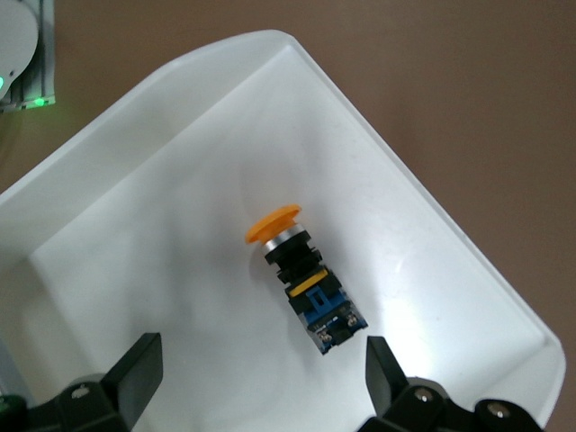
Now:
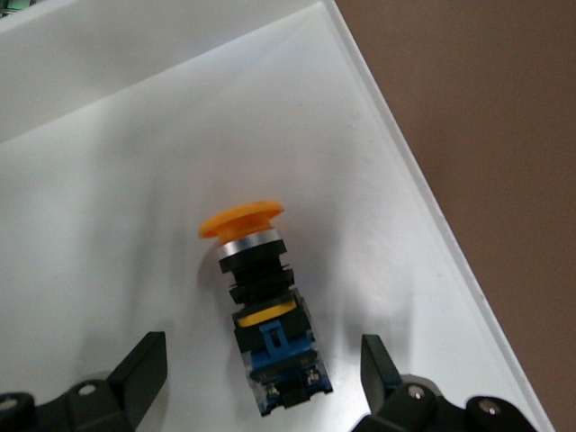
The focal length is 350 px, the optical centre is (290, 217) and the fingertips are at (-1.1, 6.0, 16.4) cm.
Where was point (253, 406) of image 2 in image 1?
[315, 349]
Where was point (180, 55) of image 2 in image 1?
[186, 120]
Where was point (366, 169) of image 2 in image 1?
[355, 163]
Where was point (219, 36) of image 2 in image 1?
[214, 97]
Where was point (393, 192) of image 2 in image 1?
[380, 175]
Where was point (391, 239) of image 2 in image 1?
[387, 211]
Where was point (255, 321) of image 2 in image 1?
[301, 290]
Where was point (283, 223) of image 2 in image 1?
[303, 218]
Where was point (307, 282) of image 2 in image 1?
[331, 255]
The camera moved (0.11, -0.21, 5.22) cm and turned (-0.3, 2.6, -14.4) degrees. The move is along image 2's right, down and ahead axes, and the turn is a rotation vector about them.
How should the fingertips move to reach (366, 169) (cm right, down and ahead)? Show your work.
Match in image 1: (355, 163)
Lens distortion: small
Corrected for the turn = (355, 163) rotated by (0.3, -2.6, 14.4) degrees = (350, 177)
Disparity in x = 350 − 366 = -16 px
Pixels from centre = 350 − 290 = 60 px
Depth = (focal length × move right − pixels from centre × move ahead) / disparity = (350 × 0.11 − 60 × 5.22) / (-16) = (38.5 − 313.2) / (-16) = -274.7 / (-16) = 17.2 cm
Right of the camera = (x − centre x) × depth / focal length = (366 − 290) × 17.2 / 350 = 3.7 cm
Down from the camera = (y − centre y) × depth / focal length = (169 − 217) × 17.2 / 350 = -2.4 cm
Offset = (right, down, depth) − fingertips = (3.7, -2.4, 17.2) − (-1.1, 6.0, 16.4) = (4.8, -8.4, 0.8) cm
Between the fingers? no
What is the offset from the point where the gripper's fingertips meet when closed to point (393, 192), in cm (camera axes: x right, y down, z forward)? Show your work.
Match in image 1: (380, 175)
Lens distortion: small
Corrected for the turn = (380, 175) rotated by (0.3, -2.6, 14.4) degrees = (371, 195)
Disparity in x = 371 − 393 = -22 px
Pixels from centre = 371 − 290 = 81 px
Depth = (focal length × move right − pixels from centre × move ahead) / disparity = (350 × 0.11 − 81 × 5.22) / (-22) = (38.5 − 422.82) / (-22) = -384.32 / (-22) = 17.5 cm
Right of the camera = (x − centre x) × depth / focal length = (393 − 290) × 17.5 / 350 = 5.2 cm
Down from the camera = (y − centre y) × depth / focal length = (192 − 217) × 17.5 / 350 = -1.2 cm
Offset = (right, down, depth) − fingertips = (5.2, -1.2, 17.5) − (-1.1, 6.0, 16.4) = (6.3, -7.2, 1.1) cm
Between the fingers? no
